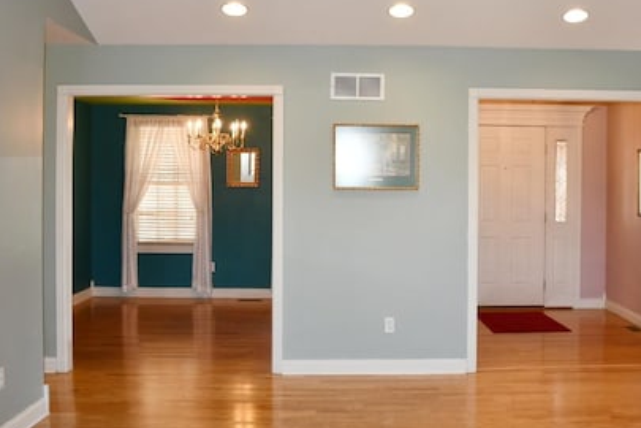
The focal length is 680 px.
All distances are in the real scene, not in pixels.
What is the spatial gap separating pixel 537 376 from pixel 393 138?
214 centimetres

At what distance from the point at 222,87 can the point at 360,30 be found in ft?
3.79

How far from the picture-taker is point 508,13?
4750mm

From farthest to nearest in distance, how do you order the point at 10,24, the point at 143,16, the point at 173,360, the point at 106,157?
the point at 106,157, the point at 173,360, the point at 143,16, the point at 10,24

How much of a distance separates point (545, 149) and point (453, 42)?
124 inches

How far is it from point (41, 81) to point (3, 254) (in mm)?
1157

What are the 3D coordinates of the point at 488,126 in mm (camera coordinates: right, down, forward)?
(1958, -1023, 7792)

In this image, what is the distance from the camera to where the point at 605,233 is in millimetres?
7744

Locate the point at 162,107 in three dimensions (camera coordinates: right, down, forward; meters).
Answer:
(-1.99, -1.36, 8.86)

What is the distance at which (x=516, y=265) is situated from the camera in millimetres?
7856

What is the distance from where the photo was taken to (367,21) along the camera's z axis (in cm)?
493

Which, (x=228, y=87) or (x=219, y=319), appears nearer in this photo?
(x=228, y=87)

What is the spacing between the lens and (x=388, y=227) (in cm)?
530

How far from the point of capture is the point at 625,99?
519 cm

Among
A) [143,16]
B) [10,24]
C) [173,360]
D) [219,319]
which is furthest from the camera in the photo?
[219,319]

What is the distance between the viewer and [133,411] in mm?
4736

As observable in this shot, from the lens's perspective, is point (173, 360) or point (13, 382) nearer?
point (13, 382)

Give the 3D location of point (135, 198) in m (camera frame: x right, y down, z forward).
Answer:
(-2.31, -0.20, 8.92)

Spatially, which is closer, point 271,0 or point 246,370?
point 271,0

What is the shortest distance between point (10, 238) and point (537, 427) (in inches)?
133

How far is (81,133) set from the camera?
8.84 metres

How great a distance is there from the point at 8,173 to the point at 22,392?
132cm

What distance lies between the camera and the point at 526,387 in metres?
4.99
